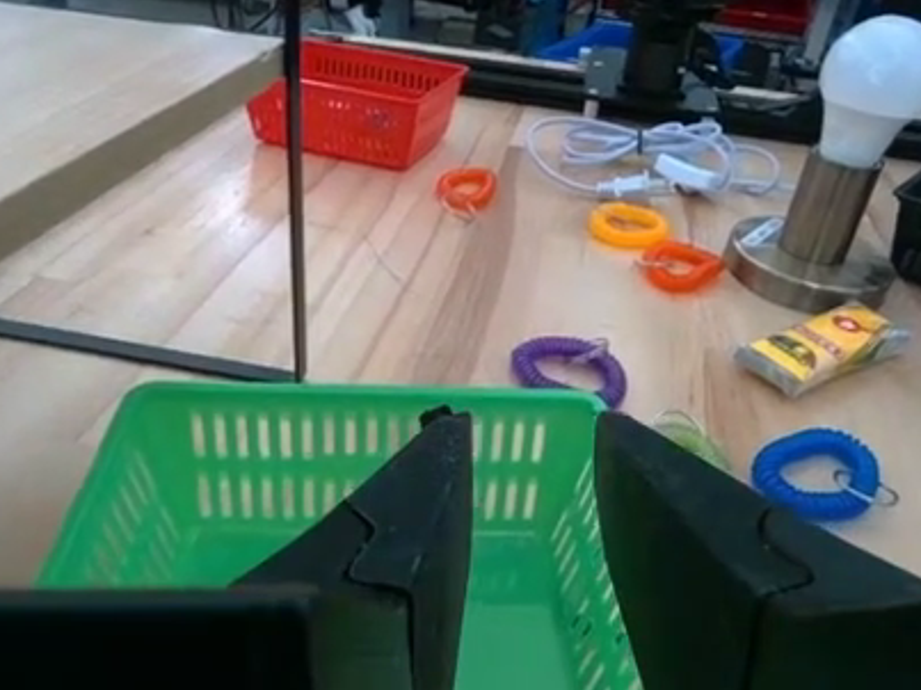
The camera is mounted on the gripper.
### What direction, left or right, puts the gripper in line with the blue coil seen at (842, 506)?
right

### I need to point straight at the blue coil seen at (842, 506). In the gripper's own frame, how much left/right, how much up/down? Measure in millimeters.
right: 136 millimeters and down: 111 millimeters

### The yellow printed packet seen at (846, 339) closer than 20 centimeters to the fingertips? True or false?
false

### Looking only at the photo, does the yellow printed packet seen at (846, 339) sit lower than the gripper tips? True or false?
false

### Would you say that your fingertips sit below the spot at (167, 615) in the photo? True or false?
false

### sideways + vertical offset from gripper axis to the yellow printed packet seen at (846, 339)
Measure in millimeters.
right: 178 millimeters and down: 79 millimeters

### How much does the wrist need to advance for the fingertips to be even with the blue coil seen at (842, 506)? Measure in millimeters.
around 152 millimeters

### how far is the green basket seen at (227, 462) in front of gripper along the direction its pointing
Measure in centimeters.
around 12.0 centimeters

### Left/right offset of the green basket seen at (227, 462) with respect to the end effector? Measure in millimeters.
left: 92 millimeters

